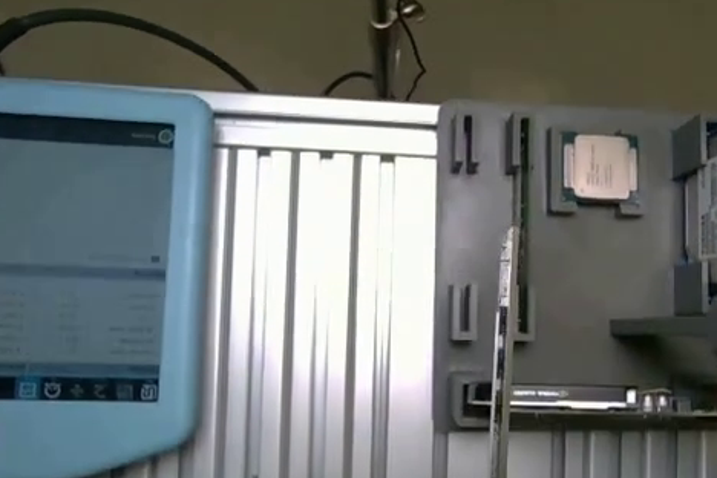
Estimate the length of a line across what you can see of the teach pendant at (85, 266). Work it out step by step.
Real size ~ 22.3 cm
Opposite edges: (85, 85), (85, 474)
Size in the image = 474 - 85 = 389 px
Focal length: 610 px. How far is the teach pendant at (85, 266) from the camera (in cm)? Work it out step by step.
Depth = focal length * real size / size in the image = 610 * 22.3 / 389 = 35.0 cm
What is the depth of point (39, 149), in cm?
34.6
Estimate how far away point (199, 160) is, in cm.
35.5
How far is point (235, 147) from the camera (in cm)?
39.1
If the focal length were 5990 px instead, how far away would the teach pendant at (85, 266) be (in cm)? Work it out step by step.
Depth = focal length * real size / size in the image = 5990 * 22.3 / 389 = 343.4 cm
